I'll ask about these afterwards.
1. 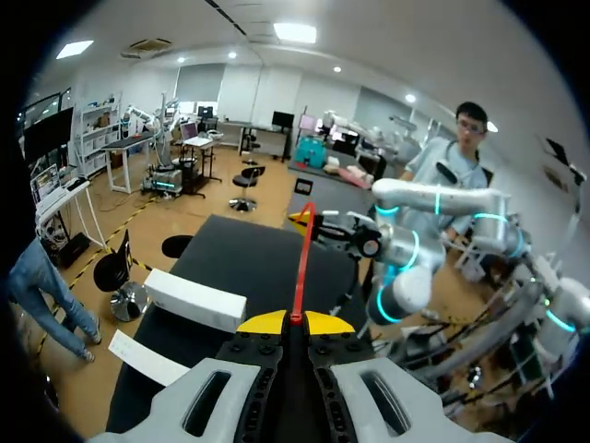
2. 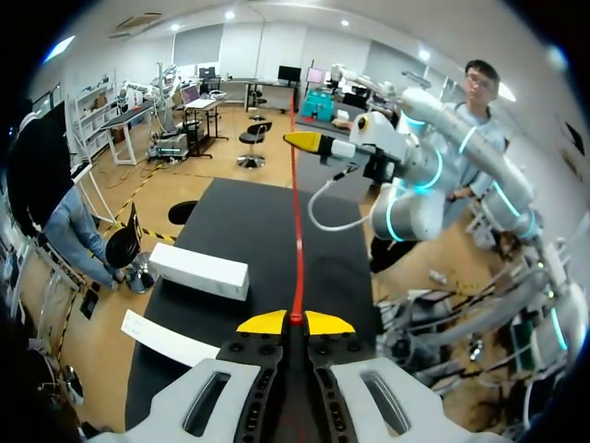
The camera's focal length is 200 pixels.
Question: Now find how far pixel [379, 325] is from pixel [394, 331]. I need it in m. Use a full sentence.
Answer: The segment joining pixel [394, 331] and pixel [379, 325] has a length of 0.13 m.

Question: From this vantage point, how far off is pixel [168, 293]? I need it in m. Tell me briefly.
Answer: In camera coordinates, pixel [168, 293] has a depth of 0.46 m.

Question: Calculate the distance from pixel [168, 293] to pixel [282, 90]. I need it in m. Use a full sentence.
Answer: A string stretched from pixel [168, 293] to pixel [282, 90] would measure 4.71 m.

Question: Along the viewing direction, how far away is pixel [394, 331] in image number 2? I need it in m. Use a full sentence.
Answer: Pixel [394, 331] in image number 2 has a depth from the camera of 1.08 m.

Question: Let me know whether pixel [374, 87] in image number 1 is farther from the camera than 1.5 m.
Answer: Yes.

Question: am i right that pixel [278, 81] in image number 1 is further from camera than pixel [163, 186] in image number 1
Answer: Yes.

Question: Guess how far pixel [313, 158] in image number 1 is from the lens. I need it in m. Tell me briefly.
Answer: The depth of pixel [313, 158] in image number 1 is 1.87 m.

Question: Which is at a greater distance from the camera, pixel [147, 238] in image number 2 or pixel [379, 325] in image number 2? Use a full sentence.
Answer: Out of pixel [147, 238] in image number 2 and pixel [379, 325] in image number 2, the one further from the camera is pixel [147, 238] in image number 2.

